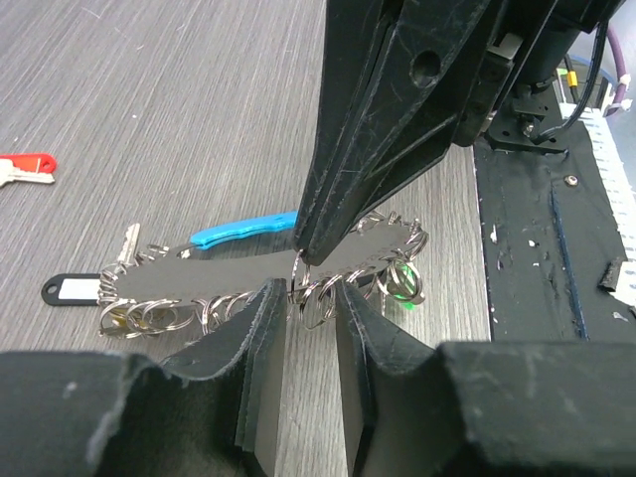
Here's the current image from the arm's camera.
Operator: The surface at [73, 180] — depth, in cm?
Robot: Around 29.0 centimetres
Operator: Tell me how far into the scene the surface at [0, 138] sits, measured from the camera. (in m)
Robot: Around 0.306 metres
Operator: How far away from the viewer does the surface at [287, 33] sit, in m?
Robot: Around 0.398 metres
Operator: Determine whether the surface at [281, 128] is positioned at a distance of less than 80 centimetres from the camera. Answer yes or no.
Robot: Yes
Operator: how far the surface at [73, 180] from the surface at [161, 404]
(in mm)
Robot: Around 309 millimetres
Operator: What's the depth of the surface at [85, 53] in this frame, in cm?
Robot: Around 36.3 centimetres
